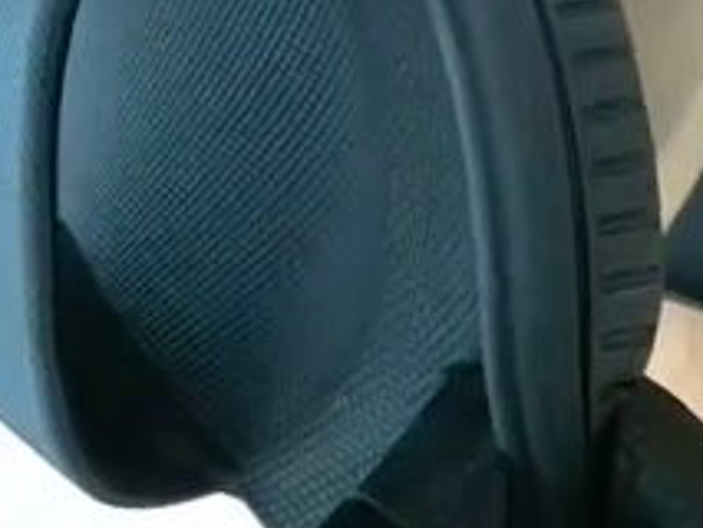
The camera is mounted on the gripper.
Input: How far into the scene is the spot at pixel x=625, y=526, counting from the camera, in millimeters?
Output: 84 mm
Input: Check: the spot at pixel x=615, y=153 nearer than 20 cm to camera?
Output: yes
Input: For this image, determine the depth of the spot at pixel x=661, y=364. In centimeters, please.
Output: 29.8 cm
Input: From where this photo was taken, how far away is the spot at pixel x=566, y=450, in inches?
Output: 3.4 in
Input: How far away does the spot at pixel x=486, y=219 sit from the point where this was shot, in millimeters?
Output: 85 mm
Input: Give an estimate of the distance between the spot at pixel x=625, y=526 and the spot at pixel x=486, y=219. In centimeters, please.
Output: 2.7 cm
